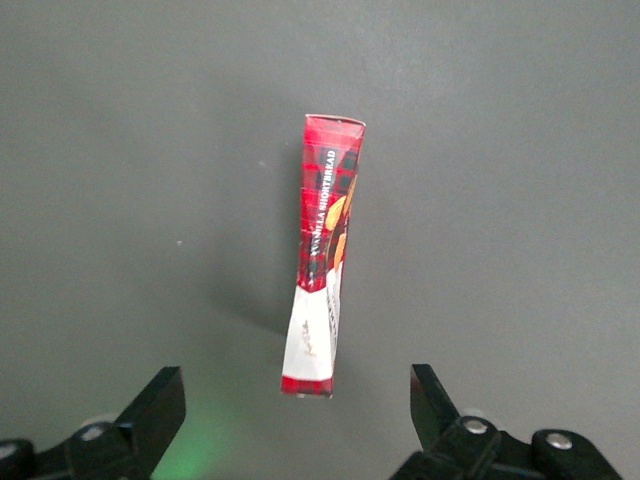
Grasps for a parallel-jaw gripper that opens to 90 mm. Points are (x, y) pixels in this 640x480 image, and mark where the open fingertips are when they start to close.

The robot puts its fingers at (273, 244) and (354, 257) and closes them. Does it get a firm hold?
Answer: Yes

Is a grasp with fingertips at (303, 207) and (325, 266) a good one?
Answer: No

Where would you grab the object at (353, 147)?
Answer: [[285, 259], [342, 265]]

